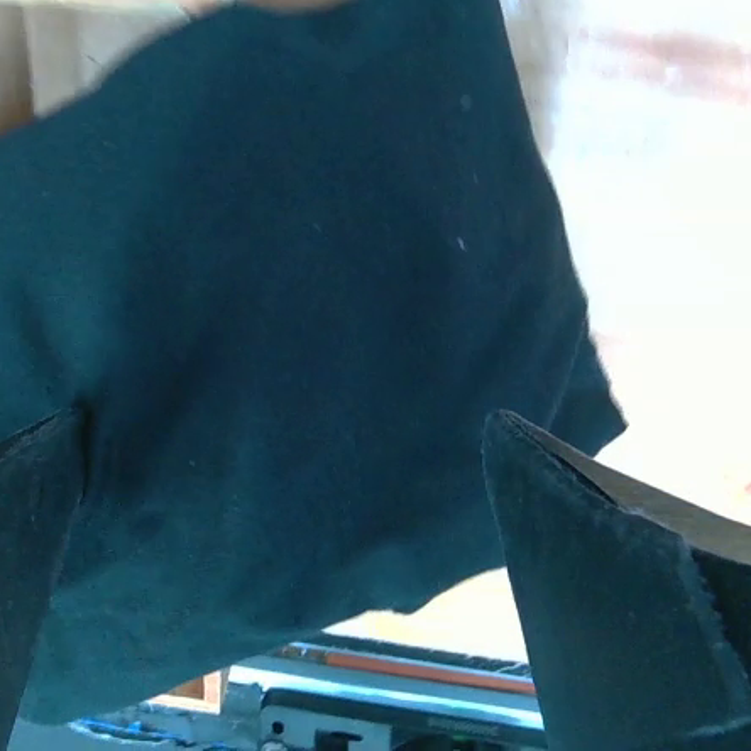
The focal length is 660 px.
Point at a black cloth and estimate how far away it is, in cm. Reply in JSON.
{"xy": [278, 256], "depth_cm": 14.6}
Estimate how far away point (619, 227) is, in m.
0.20
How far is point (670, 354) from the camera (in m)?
0.22
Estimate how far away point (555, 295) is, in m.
0.19
